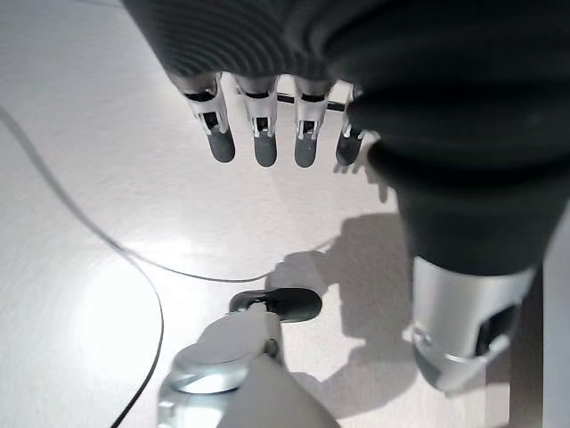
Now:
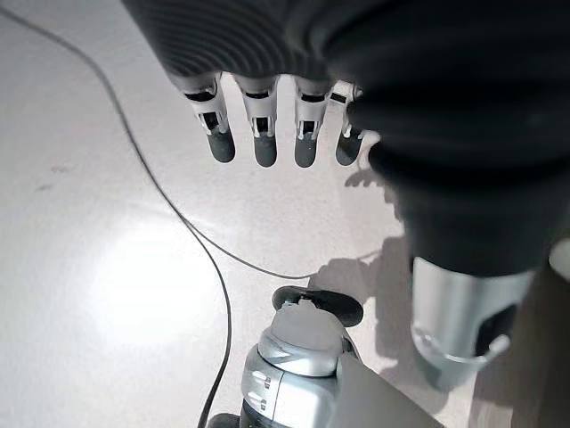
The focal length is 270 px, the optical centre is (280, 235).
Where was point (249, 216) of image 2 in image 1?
[189, 229]
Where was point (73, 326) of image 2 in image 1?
[24, 384]
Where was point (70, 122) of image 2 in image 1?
out of view
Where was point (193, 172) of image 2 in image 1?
[120, 197]
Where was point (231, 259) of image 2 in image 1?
[179, 278]
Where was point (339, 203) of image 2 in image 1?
[279, 198]
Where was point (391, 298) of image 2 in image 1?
[347, 280]
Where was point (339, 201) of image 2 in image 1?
[278, 197]
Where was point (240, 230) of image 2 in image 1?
[183, 246]
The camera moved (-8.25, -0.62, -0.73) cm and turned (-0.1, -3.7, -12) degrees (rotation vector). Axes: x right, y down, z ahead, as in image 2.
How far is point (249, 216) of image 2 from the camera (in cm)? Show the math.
Match in image 1: (189, 229)
Lens distortion: small
Without the rotation = (189, 229) rotated by (0.1, 3.7, 12) degrees = (211, 212)
Shift in x = 211 - 249 = -38 px
Pixels from centre = 211 - 280 = -69 px
Depth = (focal length * move right - pixels from centre * move ahead) / shift = (270 * (-8.25) - (-69) * (-0.73)) / (-38) = (-2227.5 - 50.37) / (-38) = -2277.87 / (-38) = 59.9 cm
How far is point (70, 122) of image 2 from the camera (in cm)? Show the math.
Match in image 1: out of view, so can't triangulate
Depth by eye: about 60.0 cm
